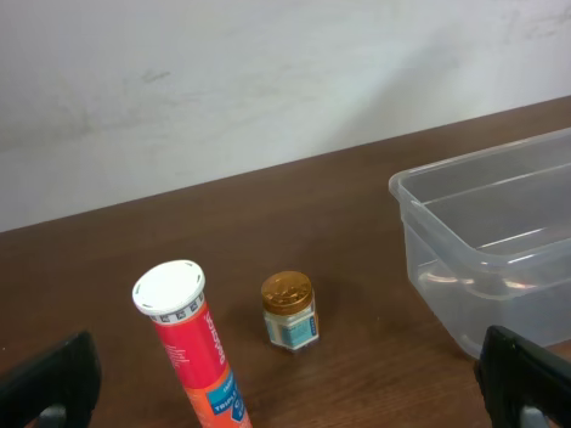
Q: Wiping the photo from its right edge toward its left edge, which gets reached sooner, the white cap located at (171, 283) or the small amber jar located at (287, 287)?
A: The small amber jar
Q: Suppose the small amber jar located at (287, 287) stays put and the white cap located at (171, 283) gets nudged toward it. Seen from the camera, does the white cap located at (171, 283) slide left or right?
A: Right
